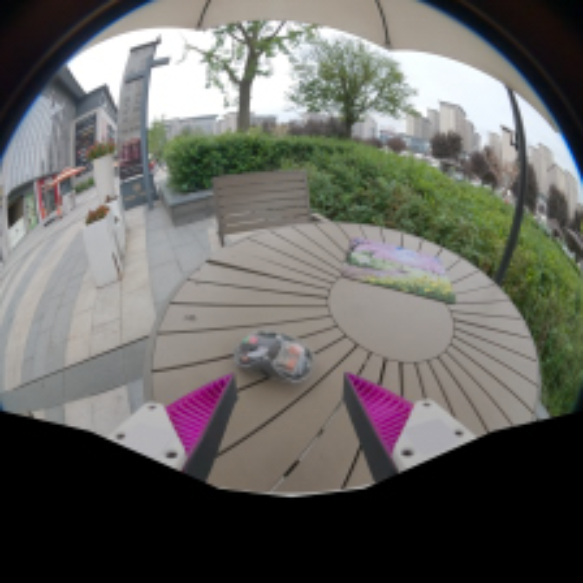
- closest to lens, the spot at 126,305 or the spot at 170,399: spot at 170,399
- point-to-point distance the spot at 170,399–the spot at 324,402 (inches): 7.4
- depth reading for the spot at 409,136 (inches): 172.5
